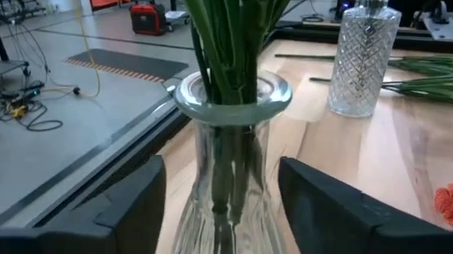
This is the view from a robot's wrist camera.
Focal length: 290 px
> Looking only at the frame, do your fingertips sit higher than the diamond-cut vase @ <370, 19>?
no
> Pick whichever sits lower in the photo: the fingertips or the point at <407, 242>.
the point at <407, 242>
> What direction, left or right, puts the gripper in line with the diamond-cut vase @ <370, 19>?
right
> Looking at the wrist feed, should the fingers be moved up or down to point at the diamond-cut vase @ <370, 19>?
up
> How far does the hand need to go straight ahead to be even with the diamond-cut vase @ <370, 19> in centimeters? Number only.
21.1
